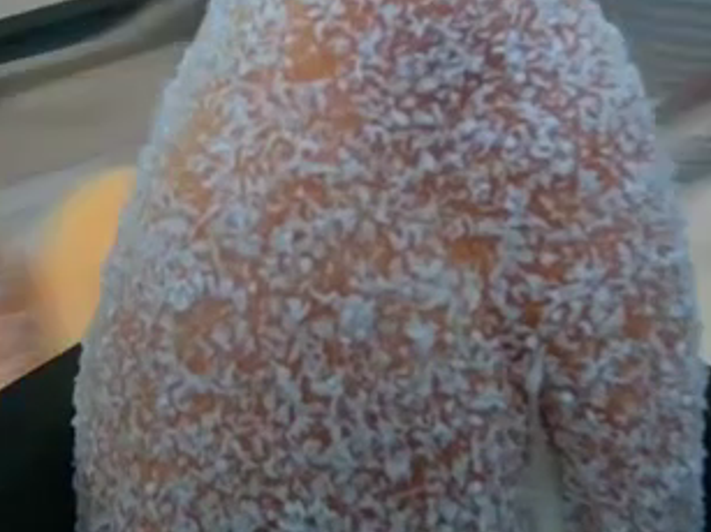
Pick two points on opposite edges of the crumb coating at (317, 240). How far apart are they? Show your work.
Actual size ≈ 5.1 cm
Endpoints: (119, 240), (682, 240)
Size in the image = 682 - 119 = 563 px
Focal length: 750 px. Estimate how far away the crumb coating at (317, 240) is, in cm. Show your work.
Depth = focal length · actual size / size in the image = 750 · 5.1 / 563 = 6.8 cm
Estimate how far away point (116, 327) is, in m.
0.069
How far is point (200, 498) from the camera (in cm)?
6.5
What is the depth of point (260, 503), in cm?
6.5
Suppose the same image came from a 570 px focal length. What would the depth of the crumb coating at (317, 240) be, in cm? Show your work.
Depth = focal length · actual size / size in the image = 570 · 5.1 / 563 = 5.2 cm
